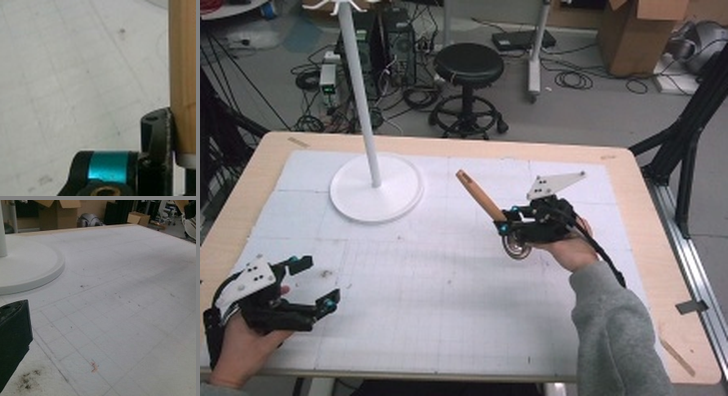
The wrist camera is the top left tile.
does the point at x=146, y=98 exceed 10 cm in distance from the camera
yes

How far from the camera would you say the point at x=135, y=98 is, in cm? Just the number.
26.0

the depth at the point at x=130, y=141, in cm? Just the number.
23.5

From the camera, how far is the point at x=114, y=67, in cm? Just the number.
28.5

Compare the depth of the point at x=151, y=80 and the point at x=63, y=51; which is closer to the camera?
point at x=151, y=80

